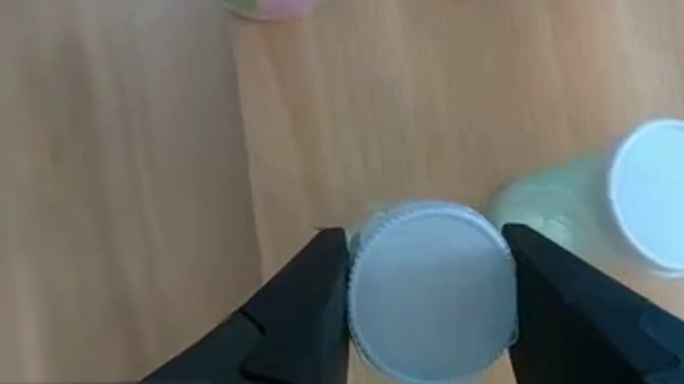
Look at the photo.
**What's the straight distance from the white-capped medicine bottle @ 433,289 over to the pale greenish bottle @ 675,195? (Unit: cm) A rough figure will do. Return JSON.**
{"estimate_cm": 5}

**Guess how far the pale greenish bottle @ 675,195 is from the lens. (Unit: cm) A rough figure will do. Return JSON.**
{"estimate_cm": 11}

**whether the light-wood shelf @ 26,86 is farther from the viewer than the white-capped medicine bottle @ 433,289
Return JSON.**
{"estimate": true}

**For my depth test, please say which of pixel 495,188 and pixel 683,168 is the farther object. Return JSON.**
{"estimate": "pixel 495,188"}

